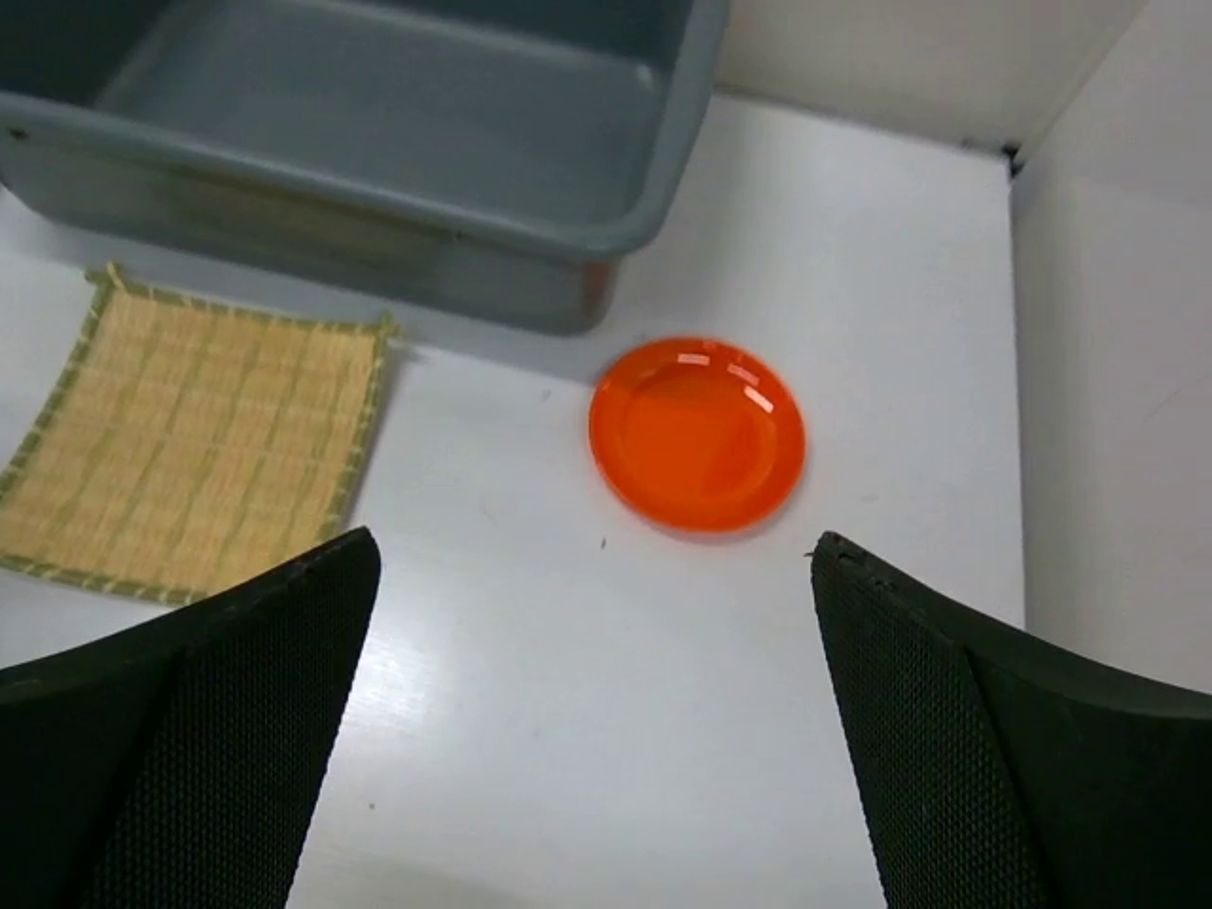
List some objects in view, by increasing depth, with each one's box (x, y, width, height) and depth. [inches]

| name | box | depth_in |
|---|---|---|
| woven bamboo mat | [0, 269, 394, 335] | 19.1 |
| orange plate | [589, 337, 218, 195] | 20.6 |
| gray plastic bin | [0, 0, 729, 331] | 24.0 |

